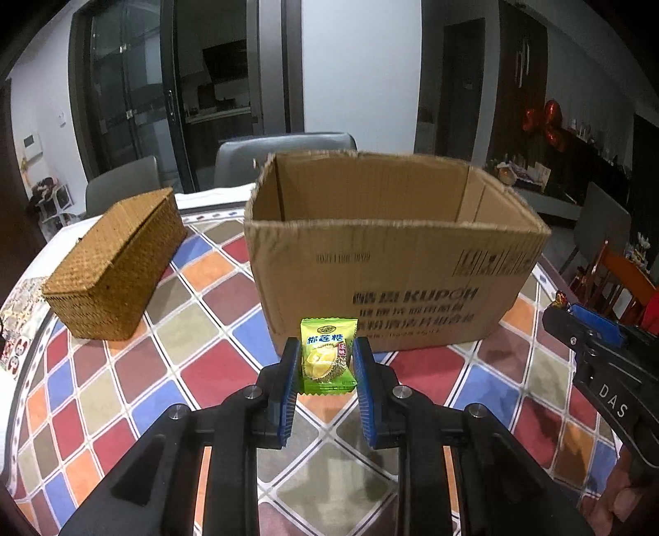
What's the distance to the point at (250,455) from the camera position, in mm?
Around 51 millimeters.
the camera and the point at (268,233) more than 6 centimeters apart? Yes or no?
Yes.
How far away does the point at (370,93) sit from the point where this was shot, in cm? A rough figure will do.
That's 99 centimeters.
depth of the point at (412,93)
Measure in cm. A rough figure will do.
About 98 centimeters from the camera.
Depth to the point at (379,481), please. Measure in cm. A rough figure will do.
I'd say 15 centimeters.
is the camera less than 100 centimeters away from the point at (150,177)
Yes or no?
Yes.
